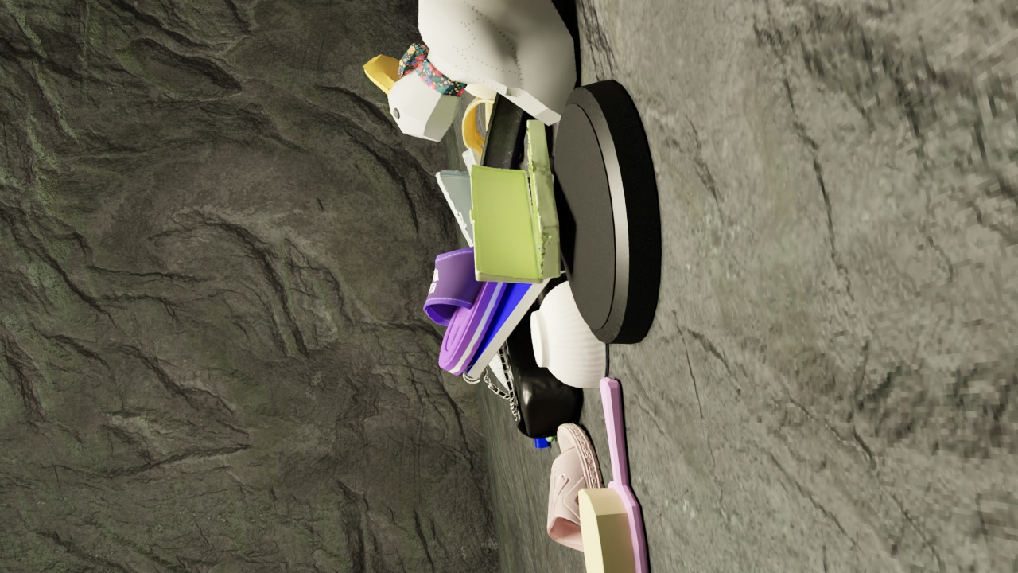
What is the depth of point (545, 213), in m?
0.827
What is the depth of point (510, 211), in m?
0.688
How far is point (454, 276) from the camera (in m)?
0.860
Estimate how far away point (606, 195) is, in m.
0.676
